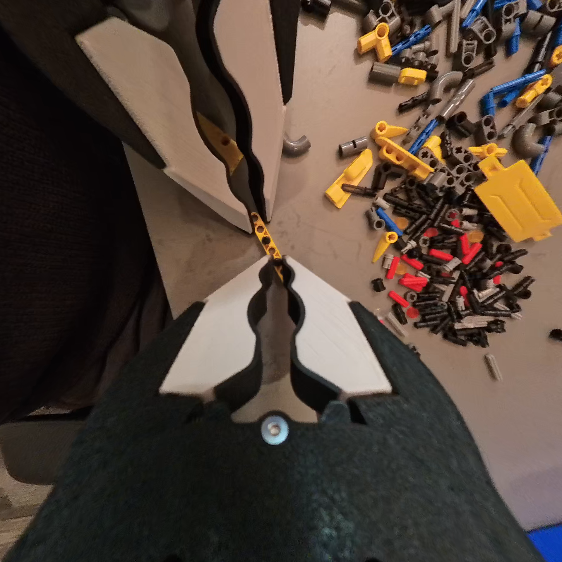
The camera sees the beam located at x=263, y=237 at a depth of 6.3 inches.
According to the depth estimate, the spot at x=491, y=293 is 6.6 inches from the camera.
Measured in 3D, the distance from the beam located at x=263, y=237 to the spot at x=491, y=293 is 6.5 inches.
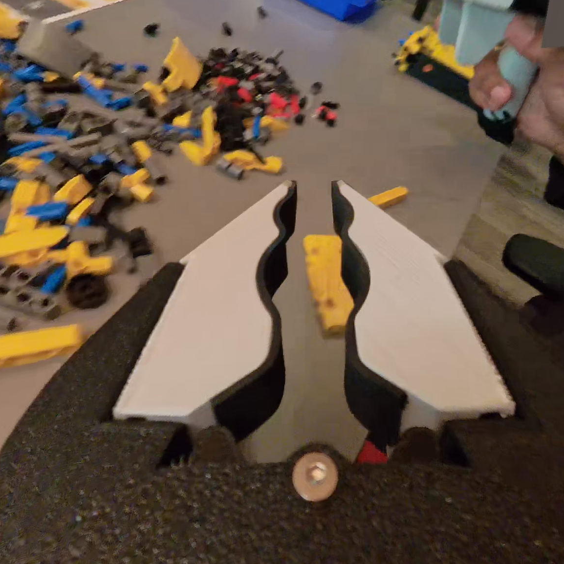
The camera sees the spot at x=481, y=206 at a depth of 64.0 inches.
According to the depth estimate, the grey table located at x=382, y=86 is 15.0 inches from the camera.
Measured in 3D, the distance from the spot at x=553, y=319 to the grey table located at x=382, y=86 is 10.7 inches.
